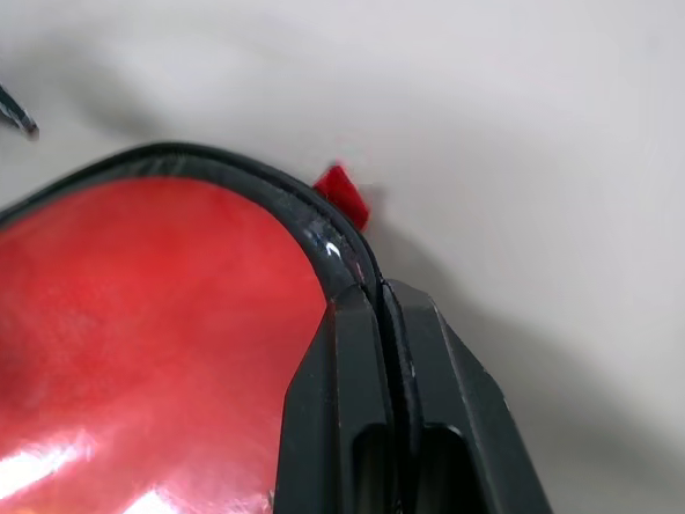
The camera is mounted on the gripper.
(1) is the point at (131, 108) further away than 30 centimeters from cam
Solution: no
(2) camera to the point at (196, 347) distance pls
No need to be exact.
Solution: 11 centimeters
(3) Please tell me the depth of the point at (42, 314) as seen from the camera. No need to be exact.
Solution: 13 centimeters
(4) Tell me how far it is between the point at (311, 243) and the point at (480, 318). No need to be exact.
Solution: 5 centimeters
